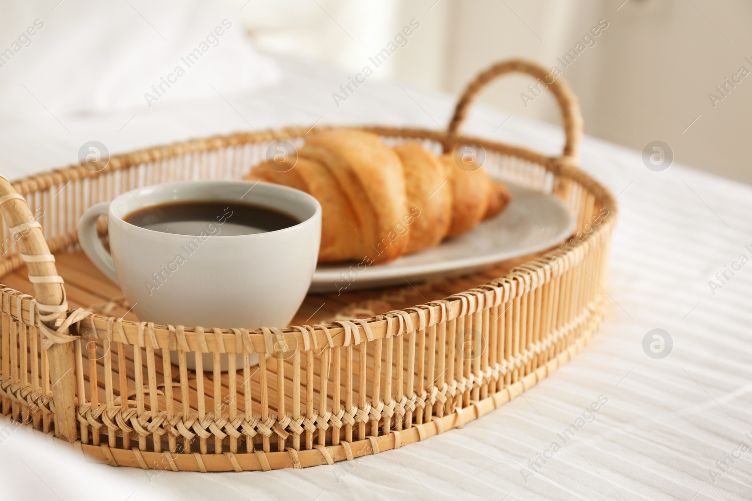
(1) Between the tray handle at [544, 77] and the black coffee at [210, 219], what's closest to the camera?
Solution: The black coffee
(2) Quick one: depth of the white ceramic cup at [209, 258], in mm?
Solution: 431 mm
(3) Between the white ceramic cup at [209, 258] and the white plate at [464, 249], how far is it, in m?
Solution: 0.204 m
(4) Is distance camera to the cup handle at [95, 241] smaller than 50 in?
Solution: Yes
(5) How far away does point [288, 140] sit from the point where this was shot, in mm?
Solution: 667 mm
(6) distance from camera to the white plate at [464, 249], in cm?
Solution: 59.6 cm
